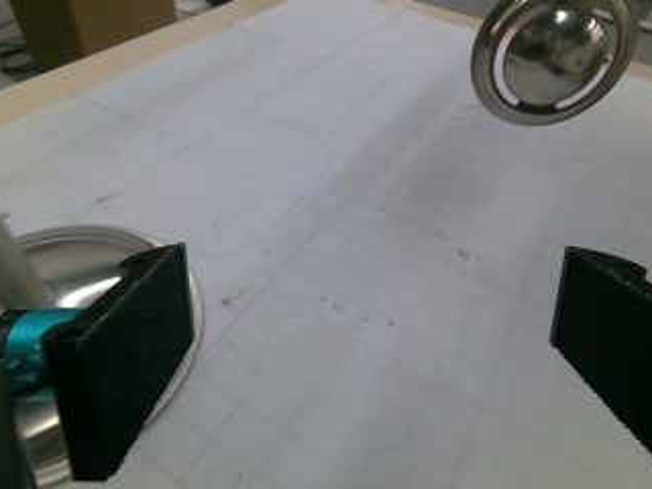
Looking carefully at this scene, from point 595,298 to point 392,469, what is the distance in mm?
134

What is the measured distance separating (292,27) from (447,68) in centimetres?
18.3

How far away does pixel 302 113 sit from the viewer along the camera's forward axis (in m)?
0.378

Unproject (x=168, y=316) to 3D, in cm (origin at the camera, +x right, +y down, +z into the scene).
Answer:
(-3.1, 1.4, 8.8)

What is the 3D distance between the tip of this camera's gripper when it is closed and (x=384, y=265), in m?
0.154

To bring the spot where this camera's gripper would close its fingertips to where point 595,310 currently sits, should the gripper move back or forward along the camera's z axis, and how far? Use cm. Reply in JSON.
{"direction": "back", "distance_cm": 2.8}

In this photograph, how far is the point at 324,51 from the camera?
1.534 ft

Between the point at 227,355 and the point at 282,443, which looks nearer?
the point at 282,443

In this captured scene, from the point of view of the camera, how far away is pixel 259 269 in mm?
256

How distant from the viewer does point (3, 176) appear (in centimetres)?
29.6

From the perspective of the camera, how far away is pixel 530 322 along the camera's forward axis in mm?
245

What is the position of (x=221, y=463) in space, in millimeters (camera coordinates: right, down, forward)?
(-44, 91, 183)

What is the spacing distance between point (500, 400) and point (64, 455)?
0.193 metres

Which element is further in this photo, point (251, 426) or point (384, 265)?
point (384, 265)

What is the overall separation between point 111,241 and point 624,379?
0.256 m

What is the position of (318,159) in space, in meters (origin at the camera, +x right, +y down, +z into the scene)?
(-0.005, -0.064, 0.334)

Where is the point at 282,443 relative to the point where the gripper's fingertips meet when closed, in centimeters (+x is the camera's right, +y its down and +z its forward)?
(-2.9, 7.8, 7.7)

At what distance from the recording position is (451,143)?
364mm

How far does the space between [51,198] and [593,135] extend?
17.13 inches

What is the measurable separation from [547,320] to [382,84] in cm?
27.6

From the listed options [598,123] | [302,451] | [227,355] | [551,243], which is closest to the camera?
[302,451]

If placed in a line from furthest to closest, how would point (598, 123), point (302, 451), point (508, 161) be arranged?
point (598, 123)
point (508, 161)
point (302, 451)

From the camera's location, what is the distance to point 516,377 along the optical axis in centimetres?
22.1

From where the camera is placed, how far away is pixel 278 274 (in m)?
0.256

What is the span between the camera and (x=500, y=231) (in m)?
0.295

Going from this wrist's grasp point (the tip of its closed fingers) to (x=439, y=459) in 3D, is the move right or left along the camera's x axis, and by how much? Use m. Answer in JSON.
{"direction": "right", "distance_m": 0.039}
